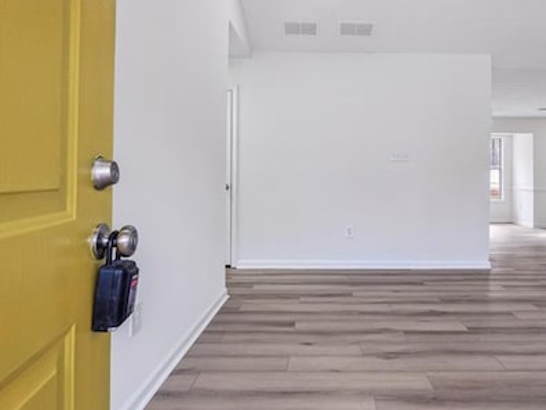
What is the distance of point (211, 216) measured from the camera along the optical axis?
2.94 metres

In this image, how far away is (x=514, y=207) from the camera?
9017mm

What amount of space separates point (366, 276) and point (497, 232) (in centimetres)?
484

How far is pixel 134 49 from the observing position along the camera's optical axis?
1.70 m

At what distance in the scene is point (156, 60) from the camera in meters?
1.91

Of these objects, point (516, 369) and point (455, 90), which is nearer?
point (516, 369)

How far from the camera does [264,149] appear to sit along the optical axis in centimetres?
441

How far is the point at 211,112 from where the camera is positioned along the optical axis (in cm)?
285

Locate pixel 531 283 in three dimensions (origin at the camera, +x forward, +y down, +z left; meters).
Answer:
(3.64, 0.76, -2.50)

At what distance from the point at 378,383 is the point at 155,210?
53.1 inches

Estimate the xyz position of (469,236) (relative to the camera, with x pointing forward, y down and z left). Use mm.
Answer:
(4199, 348, -2160)

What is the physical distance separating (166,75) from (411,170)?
3015 millimetres

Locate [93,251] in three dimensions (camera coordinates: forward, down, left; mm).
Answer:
(758, 78, 303)

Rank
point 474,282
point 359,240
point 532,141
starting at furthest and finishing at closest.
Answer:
1. point 532,141
2. point 359,240
3. point 474,282

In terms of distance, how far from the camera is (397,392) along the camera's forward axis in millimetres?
1889

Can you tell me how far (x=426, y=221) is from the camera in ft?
13.9

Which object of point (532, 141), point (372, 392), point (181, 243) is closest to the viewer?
point (372, 392)

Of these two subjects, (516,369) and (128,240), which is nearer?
(128,240)

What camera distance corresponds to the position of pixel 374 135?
4.27 metres

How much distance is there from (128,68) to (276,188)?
2866 millimetres

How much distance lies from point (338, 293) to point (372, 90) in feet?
7.21

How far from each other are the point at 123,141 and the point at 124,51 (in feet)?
1.15
